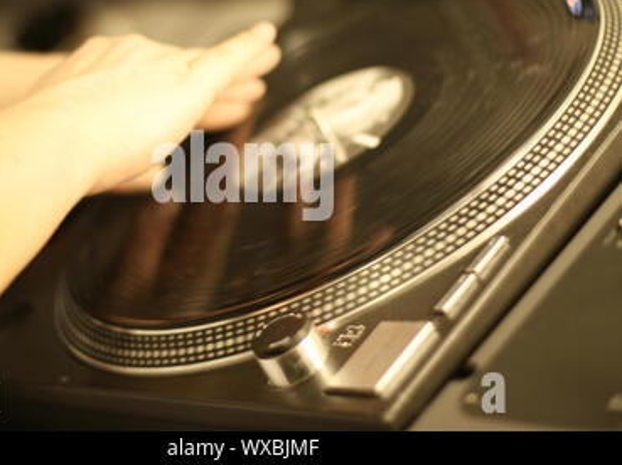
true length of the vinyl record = 0.270m
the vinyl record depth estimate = 0.633m
